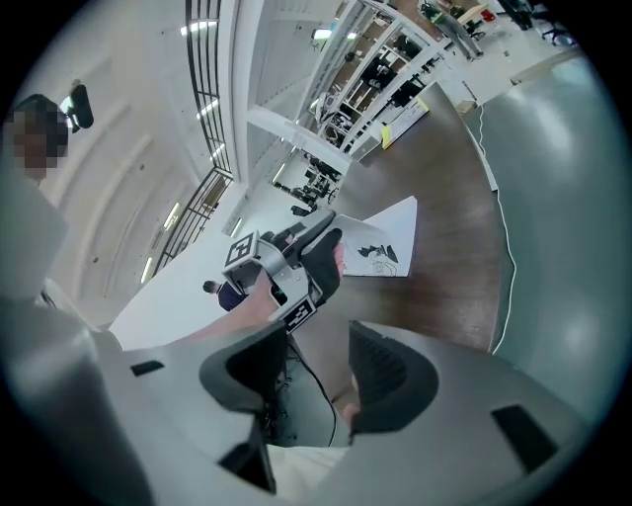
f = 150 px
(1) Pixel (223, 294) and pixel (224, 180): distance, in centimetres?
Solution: 393.7 cm
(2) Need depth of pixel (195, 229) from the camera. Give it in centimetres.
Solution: 344.4 cm
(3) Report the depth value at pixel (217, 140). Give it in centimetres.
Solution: 279.6 cm
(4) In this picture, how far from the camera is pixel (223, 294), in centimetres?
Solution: 165.8 cm
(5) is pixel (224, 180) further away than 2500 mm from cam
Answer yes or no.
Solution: yes
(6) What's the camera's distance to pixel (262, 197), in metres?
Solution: 5.021 m
